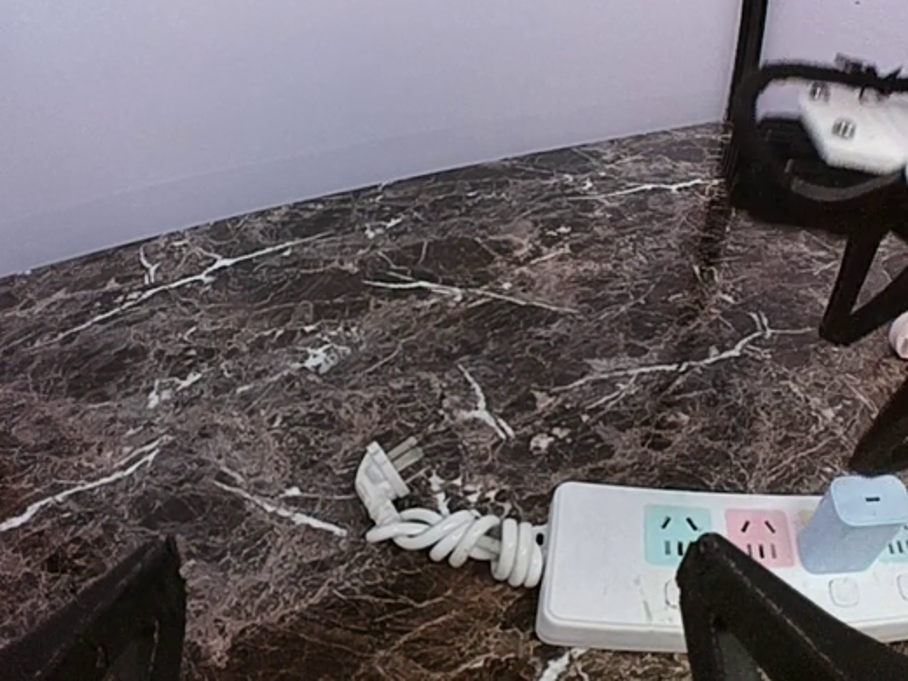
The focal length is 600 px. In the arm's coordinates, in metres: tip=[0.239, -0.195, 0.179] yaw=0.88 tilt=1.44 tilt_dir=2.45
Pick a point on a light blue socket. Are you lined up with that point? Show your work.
Light blue socket: pixel (861, 514)
Where the gripper would land, going straight down: below the image
Gap right in the image: about 0.182 m
Gap up in the image: about 0.058 m
Image right, in the arm's axes = (cos(yaw), sin(yaw)) = (cos(0.88), sin(0.88)) = (0.637, 0.771)
Image up, in the arm's axes = (-sin(yaw), cos(yaw)) = (-0.771, 0.637)
Move = gap right * image right + gap up * image up = 0.182 * (0.637, 0.771) + 0.058 * (-0.771, 0.637) = (0.071, 0.177) m
Goal = tip + move = (0.239, -0.195) + (0.071, 0.177) = (0.310, -0.018) m
Distance to move = sqrt(0.071^2 + 0.177^2) = 0.191 m
Lined up (within 0.02 m)? 0.191 >= 0.02, so no
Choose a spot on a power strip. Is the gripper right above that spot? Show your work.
Power strip: pixel (617, 542)
Where the gripper would land, going straight down: below the image
Gap right in the image: about 0.083 m
Gap up in the image: about 0.091 m
Image right, in the arm's axes = (cos(yaw), sin(yaw)) = (cos(0.88), sin(0.88)) = (0.637, 0.771)
Image up, in the arm's axes = (-sin(yaw), cos(yaw)) = (-0.771, 0.637)
Move = gap right * image right + gap up * image up = 0.083 * (0.637, 0.771) + 0.091 * (-0.771, 0.637) = (-0.017, 0.122) m
Goal = tip + move = (0.239, -0.195) + (-0.017, 0.122) = (0.222, -0.073) m
Distance to move = sqrt((-0.017)^2 + 0.122^2) = 0.123 m
Lined up (within 0.02 m)? 0.123 >= 0.02, so no
